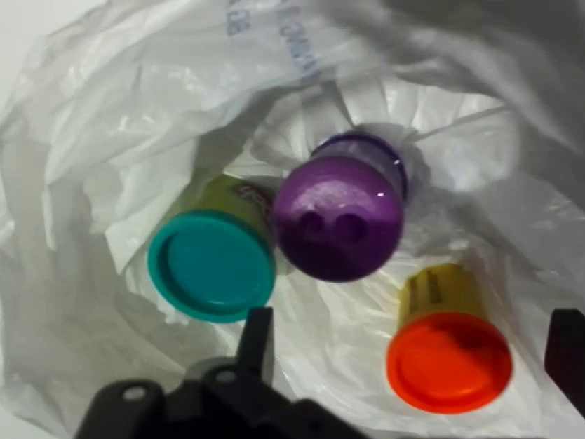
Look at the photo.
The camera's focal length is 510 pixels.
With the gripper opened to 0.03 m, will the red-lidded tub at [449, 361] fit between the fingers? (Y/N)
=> N
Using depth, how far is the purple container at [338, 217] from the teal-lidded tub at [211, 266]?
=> about 0.062 m
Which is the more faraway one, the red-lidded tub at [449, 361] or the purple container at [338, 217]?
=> the red-lidded tub
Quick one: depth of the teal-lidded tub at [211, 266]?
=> about 0.205 m
